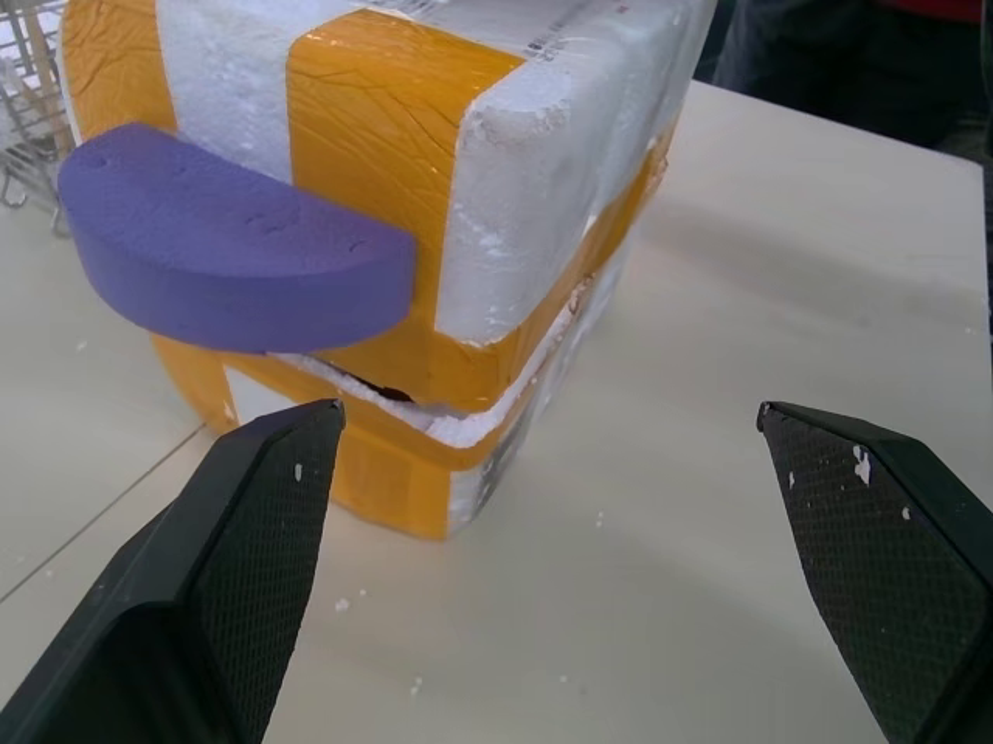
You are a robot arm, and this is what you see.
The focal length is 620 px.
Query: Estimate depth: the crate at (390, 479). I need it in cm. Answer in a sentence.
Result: The crate at (390, 479) appears at a camera distance of 24.9 cm.
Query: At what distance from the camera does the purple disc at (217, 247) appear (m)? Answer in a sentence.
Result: In this image, the depth of the purple disc at (217, 247) is roughly 0.127 m.
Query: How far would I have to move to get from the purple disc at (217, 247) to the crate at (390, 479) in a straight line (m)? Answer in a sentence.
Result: The segment joining the purple disc at (217, 247) and the crate at (390, 479) has a length of 0.141 m.
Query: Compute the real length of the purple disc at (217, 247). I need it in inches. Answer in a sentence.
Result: The estimated length of the purple disc at (217, 247) is 3.0 in.
